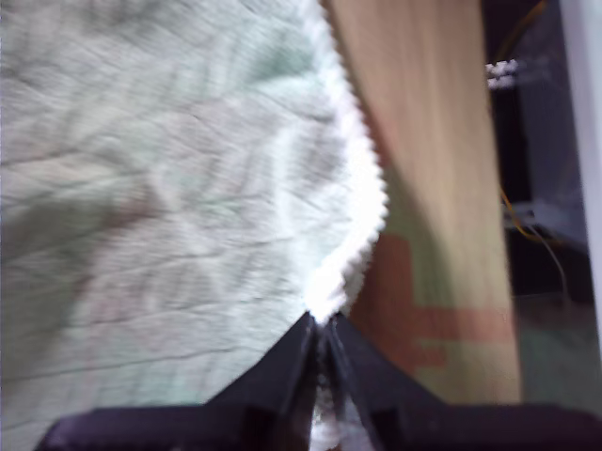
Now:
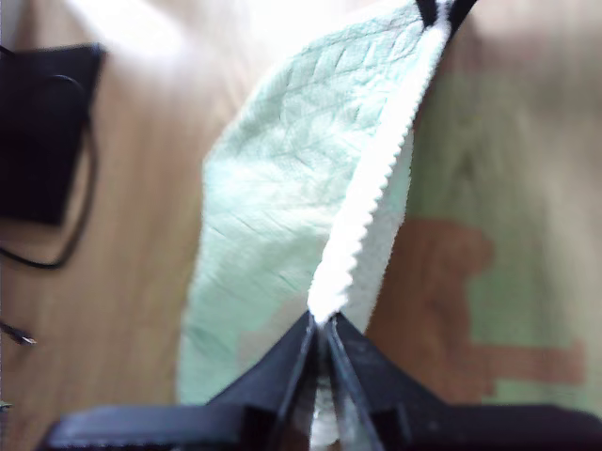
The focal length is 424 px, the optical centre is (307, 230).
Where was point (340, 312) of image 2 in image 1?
moved
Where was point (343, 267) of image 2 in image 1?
moved
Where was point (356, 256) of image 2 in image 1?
moved
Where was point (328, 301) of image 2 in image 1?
moved
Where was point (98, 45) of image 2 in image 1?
out of view
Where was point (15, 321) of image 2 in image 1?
out of view
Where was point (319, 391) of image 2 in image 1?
moved
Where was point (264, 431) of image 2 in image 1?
on the gripper
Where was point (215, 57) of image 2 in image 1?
out of view
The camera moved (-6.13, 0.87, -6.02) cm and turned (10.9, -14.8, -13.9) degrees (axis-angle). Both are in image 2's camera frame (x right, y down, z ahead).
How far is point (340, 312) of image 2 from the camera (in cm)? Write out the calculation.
Same point in image 1: it moved, so can't triangulate
Estimated depth ≈ 11.8 cm
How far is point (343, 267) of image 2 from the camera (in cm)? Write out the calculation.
Same point in image 1: it moved, so can't triangulate
Estimated depth ≈ 12.3 cm
